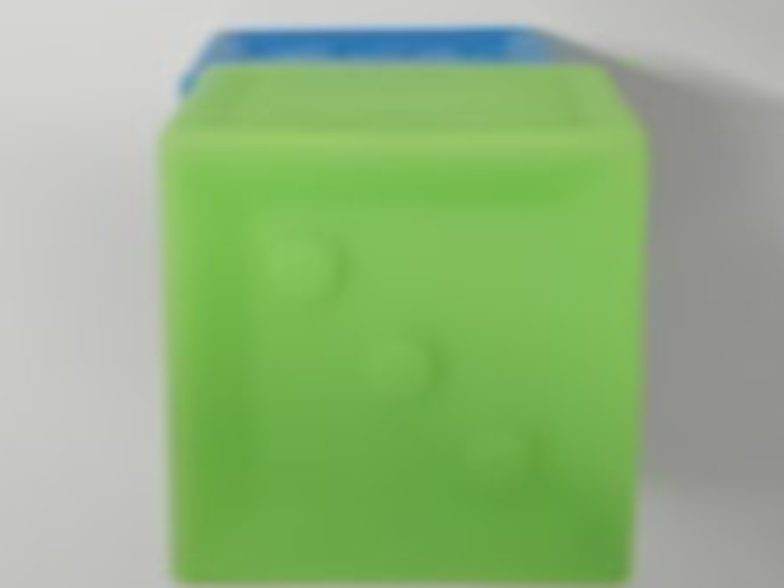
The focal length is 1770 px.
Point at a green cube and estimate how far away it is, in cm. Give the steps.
Location: (400, 246)
Endpoints: (169, 323), (642, 323)
Apparent size = 642 - 169 = 473 px
Actual size ≈ 5.2 cm
Distance from the camera = focal length * actual size / apparent size = 1770 * 5.2 / 473 = 19.5 cm
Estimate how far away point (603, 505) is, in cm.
19.9
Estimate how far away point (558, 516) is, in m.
0.199
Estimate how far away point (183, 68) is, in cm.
29.0
